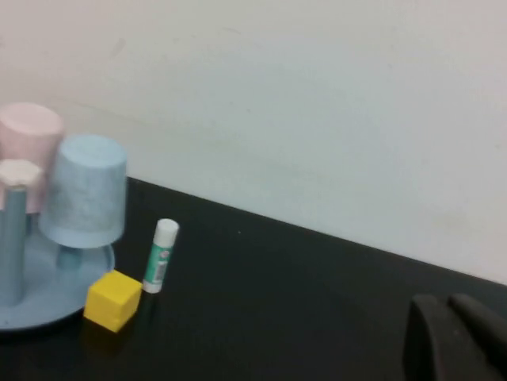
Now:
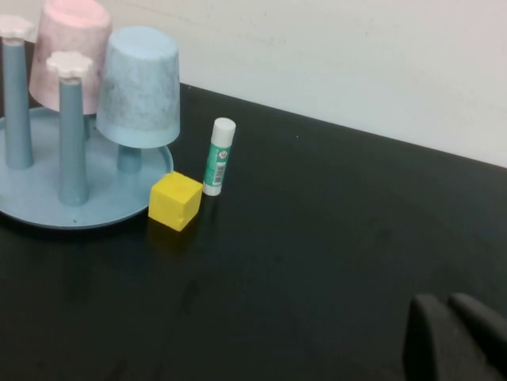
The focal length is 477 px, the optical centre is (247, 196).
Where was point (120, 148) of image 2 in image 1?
[60, 246]
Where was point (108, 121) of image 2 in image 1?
[51, 222]
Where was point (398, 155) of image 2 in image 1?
[334, 253]
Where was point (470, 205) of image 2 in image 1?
[398, 303]
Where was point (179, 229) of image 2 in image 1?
[115, 330]
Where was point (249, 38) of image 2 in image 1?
[196, 140]
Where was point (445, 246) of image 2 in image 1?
[375, 346]
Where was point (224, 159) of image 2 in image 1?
[166, 258]
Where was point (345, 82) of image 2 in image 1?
[285, 183]
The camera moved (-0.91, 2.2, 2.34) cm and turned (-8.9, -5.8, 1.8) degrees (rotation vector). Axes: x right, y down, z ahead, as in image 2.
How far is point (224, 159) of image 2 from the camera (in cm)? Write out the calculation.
Match in image 1: (166, 258)
Lens distortion: small
Corrected for the turn = (166, 258) rotated by (8.9, 5.8, -1.8) degrees = (216, 185)
Parallax in y = 185 − 159 = 26 px
Pixels from centre = 185 − 196 = -11 px
Depth = (focal length × move down − pixels from centre × move ahead) ÷ parallax = (477 × 2.2 − (-11) × 2.34) ÷ 26 = (1049.4 − (-25.74)) ÷ 26 = 1075.14 ÷ 26 = 41.4 cm
